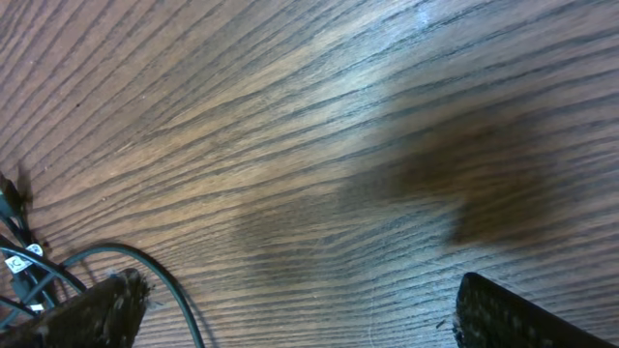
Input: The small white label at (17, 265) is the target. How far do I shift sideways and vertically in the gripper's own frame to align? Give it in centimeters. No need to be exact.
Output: 20 centimeters to the left and 7 centimeters down
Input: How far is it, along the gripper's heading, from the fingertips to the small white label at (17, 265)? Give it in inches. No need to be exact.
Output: around 4 inches
